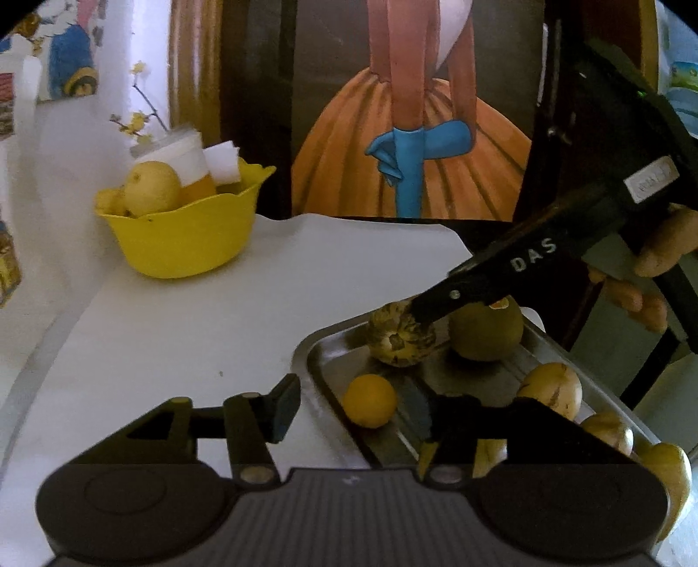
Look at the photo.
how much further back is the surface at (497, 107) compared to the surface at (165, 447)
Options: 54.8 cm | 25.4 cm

54.8 cm

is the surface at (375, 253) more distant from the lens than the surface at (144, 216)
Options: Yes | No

Yes

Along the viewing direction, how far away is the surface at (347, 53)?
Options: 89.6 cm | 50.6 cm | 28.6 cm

50.6 cm

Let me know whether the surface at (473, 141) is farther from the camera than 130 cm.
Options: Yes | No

No

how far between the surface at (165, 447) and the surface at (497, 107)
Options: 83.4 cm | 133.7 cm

83.4 cm

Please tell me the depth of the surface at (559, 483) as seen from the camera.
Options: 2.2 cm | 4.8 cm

4.8 cm

